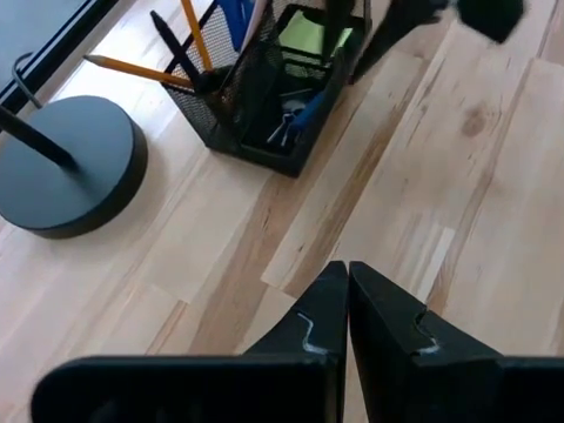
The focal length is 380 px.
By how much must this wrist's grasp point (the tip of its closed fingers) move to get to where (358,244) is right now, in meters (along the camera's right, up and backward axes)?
(0.046, -0.009, -0.218)

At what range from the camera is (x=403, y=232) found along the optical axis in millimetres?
321

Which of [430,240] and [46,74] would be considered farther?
[46,74]

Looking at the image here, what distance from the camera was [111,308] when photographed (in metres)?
0.35

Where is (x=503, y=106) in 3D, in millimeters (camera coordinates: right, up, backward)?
(212, 101, -345)

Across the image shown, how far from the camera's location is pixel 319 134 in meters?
0.38

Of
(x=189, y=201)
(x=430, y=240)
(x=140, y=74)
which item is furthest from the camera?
(x=189, y=201)

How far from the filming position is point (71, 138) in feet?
1.34

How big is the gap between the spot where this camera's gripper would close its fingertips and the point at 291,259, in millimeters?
228

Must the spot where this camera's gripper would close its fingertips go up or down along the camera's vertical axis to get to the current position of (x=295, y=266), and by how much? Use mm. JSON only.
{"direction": "down", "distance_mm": 27}

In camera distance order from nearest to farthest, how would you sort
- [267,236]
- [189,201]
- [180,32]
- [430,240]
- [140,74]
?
[140,74] < [430,240] < [267,236] < [189,201] < [180,32]

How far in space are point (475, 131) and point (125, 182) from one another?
338 mm

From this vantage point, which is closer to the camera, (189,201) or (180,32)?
(189,201)

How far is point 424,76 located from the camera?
14.86 inches

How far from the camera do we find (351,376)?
287mm

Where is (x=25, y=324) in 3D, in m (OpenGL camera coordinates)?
(-0.232, -0.103, -0.366)

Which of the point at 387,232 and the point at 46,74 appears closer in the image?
the point at 387,232

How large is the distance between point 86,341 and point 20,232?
0.14m

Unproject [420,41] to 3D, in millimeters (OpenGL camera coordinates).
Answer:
(148, 182, -396)

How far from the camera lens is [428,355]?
0.06 m

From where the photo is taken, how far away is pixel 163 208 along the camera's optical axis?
38.3cm

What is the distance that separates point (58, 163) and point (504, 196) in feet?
1.39

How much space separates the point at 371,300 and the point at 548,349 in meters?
0.27

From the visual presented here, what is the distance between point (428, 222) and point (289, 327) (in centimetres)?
28.2

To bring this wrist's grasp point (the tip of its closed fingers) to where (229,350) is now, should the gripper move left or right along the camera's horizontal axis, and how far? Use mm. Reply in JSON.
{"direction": "left", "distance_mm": 63}

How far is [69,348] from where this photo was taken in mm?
348

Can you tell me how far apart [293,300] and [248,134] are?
161mm
